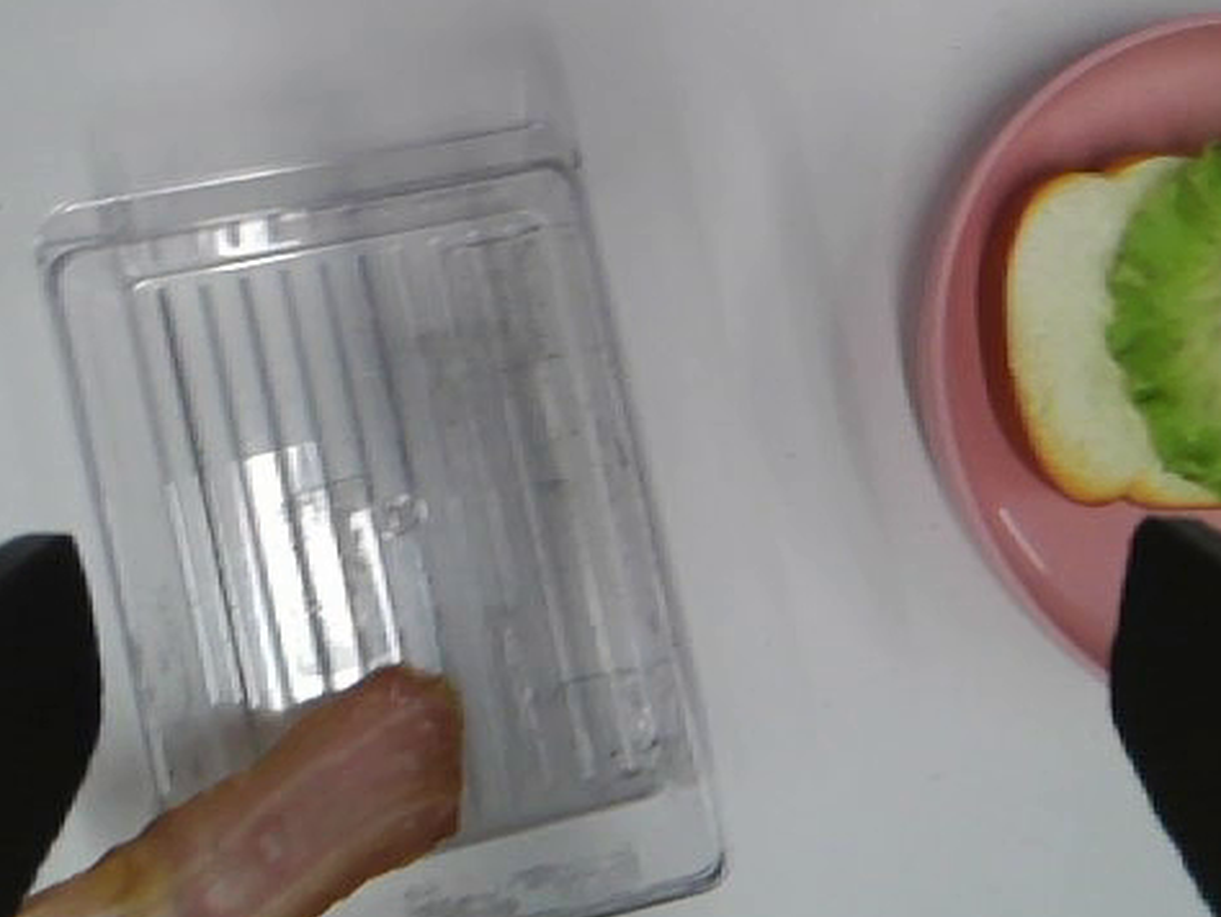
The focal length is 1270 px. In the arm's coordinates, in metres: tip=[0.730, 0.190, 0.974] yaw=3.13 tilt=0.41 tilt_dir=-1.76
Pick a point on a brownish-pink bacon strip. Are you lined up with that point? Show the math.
Brownish-pink bacon strip: pixel (356, 794)
Spot straight below the gripper: (520, 426)
Gap right in the image: about -0.043 m
Gap up in the image: about -0.097 m
Image right, in the arm's axes = (cos(yaw), sin(yaw)) = (cos(3.13), sin(3.13)) = (-1.000, 0.012)
Image up, in the arm's axes = (-sin(yaw), cos(yaw)) = (-0.012, -1.000)
Move = gap right * image right + gap up * image up = -0.043 * (-1.000, 0.012) + (-0.097) * (-0.012, -1.000) = (0.044, 0.096) m
New position = tip + move = (0.730, 0.190) + (0.044, 0.096) = (0.774, 0.286) m
Distance to move = sqrt(0.044^2 + 0.096^2) = 0.106 m
Lined up (within 0.02 m)? 0.106 >= 0.02, so no
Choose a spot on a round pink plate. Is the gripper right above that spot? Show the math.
Round pink plate: pixel (1173, 86)
Spot straight below the gripper: (520, 426)
Gap right in the image: about 0.193 m
Gap up in the image: about 0.103 m
Image right, in the arm's axes = (cos(yaw), sin(yaw)) = (cos(3.13), sin(3.13)) = (-1.000, 0.012)
Image up, in the arm's axes = (-sin(yaw), cos(yaw)) = (-0.012, -1.000)
Move = gap right * image right + gap up * image up = 0.193 * (-1.000, 0.012) + 0.103 * (-0.012, -1.000) = (-0.194, -0.101) m
New position = tip + move = (0.730, 0.190) + (-0.194, -0.101) = (0.536, 0.089) m
Distance to move = sqrt((-0.194)^2 + (-0.101)^2) = 0.219 m
Lined up (within 0.02 m)? 0.219 >= 0.02, so no
